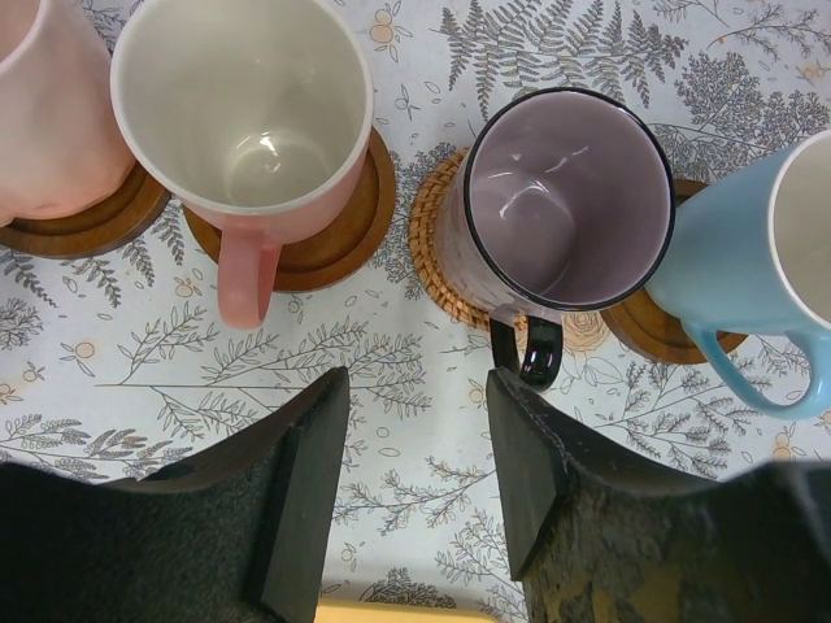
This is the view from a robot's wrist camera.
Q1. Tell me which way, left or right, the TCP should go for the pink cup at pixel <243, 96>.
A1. left

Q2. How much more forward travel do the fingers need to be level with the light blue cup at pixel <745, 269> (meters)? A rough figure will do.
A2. 0.06m

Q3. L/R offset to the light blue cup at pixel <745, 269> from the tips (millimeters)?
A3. right by 133mm

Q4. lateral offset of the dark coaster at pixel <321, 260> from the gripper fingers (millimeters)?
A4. left by 51mm

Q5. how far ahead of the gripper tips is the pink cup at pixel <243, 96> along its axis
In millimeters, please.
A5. 136mm

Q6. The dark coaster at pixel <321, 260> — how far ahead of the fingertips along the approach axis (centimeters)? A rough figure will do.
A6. 11cm

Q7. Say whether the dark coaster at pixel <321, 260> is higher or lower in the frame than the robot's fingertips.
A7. higher

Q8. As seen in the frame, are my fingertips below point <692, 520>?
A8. no

